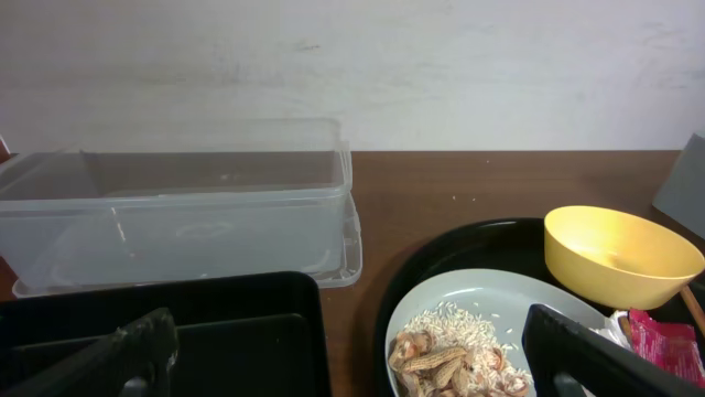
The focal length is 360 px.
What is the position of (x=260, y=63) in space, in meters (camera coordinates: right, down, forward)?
(-0.147, -0.212, 0.552)

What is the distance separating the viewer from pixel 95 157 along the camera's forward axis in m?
0.461

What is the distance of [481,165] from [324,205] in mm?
377

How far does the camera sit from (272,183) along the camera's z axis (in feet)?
1.618

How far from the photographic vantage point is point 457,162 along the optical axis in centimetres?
59.6

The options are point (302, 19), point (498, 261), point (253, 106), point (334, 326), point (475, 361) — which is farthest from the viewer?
point (253, 106)

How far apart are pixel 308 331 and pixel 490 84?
0.487 m

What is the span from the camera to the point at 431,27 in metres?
0.536

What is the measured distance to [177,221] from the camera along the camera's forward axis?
29.3 centimetres

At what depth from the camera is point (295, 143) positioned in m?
0.467

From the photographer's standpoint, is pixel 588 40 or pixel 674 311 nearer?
pixel 674 311

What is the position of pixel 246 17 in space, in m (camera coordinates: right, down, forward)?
(-0.159, -0.267, 0.518)

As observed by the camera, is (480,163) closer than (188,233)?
No

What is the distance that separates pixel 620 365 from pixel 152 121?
0.672 metres

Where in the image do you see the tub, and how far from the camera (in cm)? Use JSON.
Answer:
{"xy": [175, 210], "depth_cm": 28.5}

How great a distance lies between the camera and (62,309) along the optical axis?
0.893 ft

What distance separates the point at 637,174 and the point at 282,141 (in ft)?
1.831

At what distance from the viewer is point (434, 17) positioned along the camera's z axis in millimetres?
529
